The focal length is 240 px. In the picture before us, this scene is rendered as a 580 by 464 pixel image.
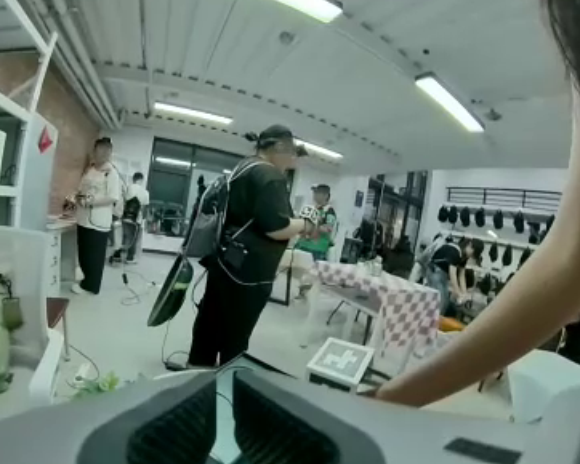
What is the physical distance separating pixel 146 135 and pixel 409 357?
16.147ft

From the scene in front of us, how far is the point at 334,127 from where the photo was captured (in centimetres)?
401.6

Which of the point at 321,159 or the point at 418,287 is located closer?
the point at 418,287

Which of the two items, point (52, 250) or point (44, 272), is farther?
point (52, 250)

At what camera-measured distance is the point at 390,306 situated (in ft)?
4.586

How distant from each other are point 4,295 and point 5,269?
84 mm

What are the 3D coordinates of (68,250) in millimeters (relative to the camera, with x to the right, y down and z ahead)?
(-2288, 150, 1848)

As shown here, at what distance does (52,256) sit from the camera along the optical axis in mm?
1392

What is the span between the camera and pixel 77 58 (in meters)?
1.627

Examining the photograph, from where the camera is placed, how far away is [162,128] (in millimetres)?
3896

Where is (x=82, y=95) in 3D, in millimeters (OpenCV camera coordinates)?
(-2616, -1959, 2268)

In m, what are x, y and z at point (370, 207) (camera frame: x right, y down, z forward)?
(1.661, -0.513, 5.065)

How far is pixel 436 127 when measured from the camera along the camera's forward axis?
326.3 centimetres

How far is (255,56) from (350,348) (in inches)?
118.68

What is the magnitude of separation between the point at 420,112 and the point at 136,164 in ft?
14.908

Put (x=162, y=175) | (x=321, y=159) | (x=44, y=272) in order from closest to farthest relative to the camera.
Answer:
(x=44, y=272) → (x=162, y=175) → (x=321, y=159)

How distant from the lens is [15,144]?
736 millimetres

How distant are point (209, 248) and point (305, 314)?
215.3cm

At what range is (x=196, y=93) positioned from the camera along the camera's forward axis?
2911 mm

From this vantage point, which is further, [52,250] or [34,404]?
[52,250]

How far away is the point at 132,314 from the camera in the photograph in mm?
1754

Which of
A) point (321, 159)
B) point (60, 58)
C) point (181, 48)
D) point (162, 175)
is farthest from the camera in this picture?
point (321, 159)

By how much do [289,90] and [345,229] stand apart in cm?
288.7
